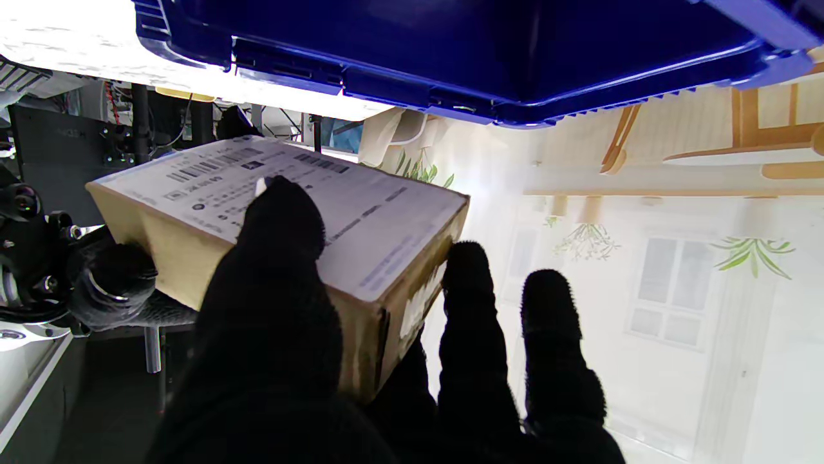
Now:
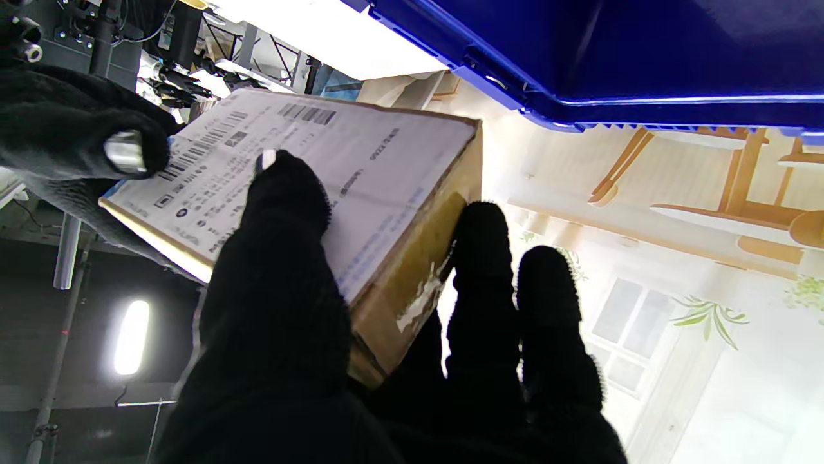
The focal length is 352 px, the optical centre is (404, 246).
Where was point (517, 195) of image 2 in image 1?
[529, 184]
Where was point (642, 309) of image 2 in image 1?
[683, 262]
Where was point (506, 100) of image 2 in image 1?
[479, 119]
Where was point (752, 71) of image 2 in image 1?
[674, 42]
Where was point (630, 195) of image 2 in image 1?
[640, 155]
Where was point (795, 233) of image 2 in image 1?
[819, 147]
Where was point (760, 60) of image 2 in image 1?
[678, 31]
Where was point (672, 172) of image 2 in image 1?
[676, 121]
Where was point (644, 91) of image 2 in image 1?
[592, 80]
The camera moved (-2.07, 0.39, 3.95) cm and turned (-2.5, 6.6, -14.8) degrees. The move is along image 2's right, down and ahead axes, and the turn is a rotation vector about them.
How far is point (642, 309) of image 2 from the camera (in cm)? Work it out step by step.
Match in image 1: (683, 262)
Lens distortion: small
With the camera's turn undone = (683, 262) rotated by (2.5, -6.6, 14.8) degrees = (611, 306)
Parallax in x = 611 - 642 = -31 px
Pixels from centre = 611 - 404 = 207 px
Depth = (focal length × move right - pixels from centre × move ahead) / parallax = (352 × (-2.07) - 207 × 3.95) / (-31) = (-728.64 - 817.65) / (-31) = -1546.29 / (-31) = 49.9 cm
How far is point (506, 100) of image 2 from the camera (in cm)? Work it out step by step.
Match in image 1: (479, 119)
Lens distortion: small
With the camera's turn undone = (479, 119) rotated by (2.5, -6.6, 14.8) degrees = (470, 123)
Parallax in x = 470 - 506 = -36 px
Pixels from centre = 470 - 404 = 66 px
Depth = (focal length × move right - pixels from centre × move ahead) / parallax = (352 × (-2.07) - 66 × 3.95) / (-36) = (-728.64 - 260.7) / (-36) = -989.34 / (-36) = 27.5 cm
